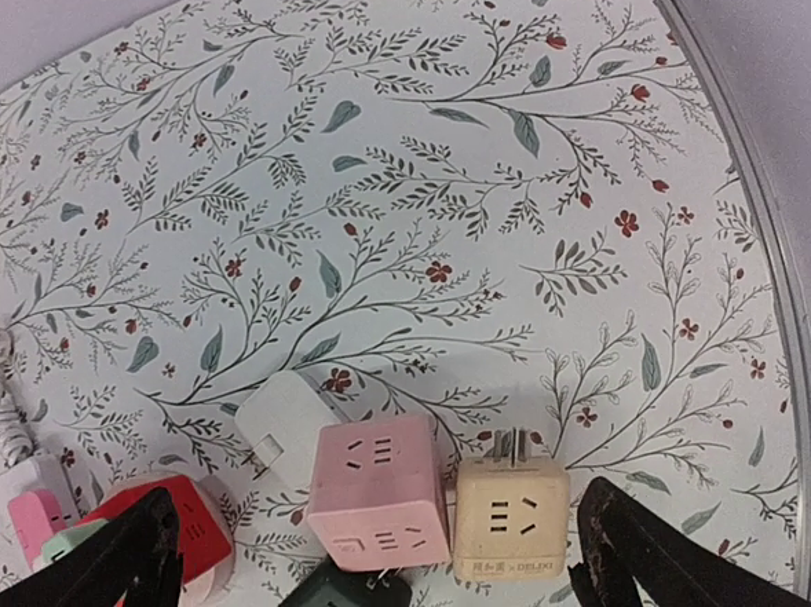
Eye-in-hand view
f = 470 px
Want the pink plug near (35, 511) farther from the image centre? Push it from which side, right or left?
Answer:
right
To shrink the gap between the pink cube socket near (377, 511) and the pink plug, which way in the picture should the pink cube socket be slid, right or left?
Answer:
left
